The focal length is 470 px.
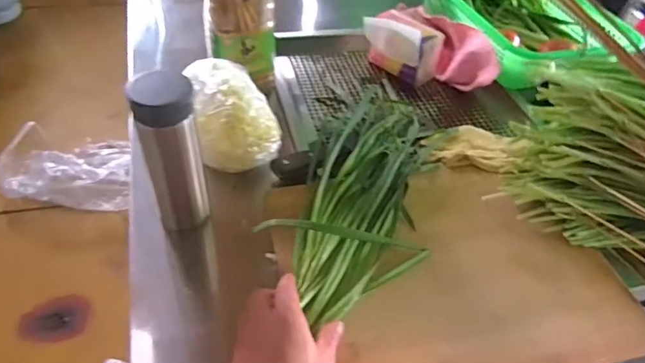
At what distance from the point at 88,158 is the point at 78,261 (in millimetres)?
299

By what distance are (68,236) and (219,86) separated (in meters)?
0.910

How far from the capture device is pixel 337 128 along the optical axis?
70.7 centimetres

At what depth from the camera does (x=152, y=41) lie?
86.6 centimetres

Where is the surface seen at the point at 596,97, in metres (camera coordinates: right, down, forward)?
(0.312, -0.095, 0.538)

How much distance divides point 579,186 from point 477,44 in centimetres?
35.1

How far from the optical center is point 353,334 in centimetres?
47.8

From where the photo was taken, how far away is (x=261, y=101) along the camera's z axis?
0.657 meters

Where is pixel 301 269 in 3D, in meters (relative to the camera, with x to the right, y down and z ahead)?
(-0.023, 0.099, 0.525)

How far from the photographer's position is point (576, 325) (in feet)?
1.677

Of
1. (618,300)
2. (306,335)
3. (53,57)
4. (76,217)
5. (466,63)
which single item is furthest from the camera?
(53,57)

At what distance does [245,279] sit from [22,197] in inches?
36.80

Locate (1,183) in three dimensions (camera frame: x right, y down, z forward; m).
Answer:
(-0.846, 0.005, 1.235)

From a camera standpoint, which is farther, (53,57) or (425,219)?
(53,57)

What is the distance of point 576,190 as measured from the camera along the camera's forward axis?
1.954ft

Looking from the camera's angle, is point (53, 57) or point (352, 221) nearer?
point (352, 221)

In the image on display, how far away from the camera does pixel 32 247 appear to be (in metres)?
1.252

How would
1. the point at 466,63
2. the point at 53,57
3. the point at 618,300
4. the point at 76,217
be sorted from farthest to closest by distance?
the point at 53,57, the point at 76,217, the point at 466,63, the point at 618,300

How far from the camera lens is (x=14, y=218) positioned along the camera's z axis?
1.233m

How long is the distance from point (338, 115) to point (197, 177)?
10.86 inches

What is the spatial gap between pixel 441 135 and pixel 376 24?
0.249m

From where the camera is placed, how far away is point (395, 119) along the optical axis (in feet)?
2.319
